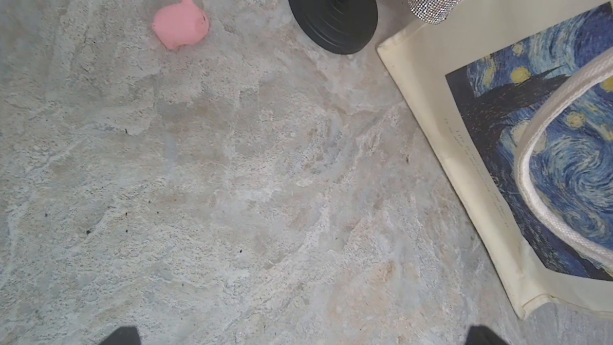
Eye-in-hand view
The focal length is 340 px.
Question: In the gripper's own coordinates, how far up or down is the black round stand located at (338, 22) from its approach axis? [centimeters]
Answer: 2.9 cm up

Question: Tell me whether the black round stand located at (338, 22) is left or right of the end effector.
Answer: right

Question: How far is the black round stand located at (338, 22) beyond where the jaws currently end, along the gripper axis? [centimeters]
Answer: 31.9 cm

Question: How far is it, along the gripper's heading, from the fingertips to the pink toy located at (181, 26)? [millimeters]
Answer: 222 mm

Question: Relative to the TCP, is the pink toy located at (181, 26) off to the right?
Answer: no

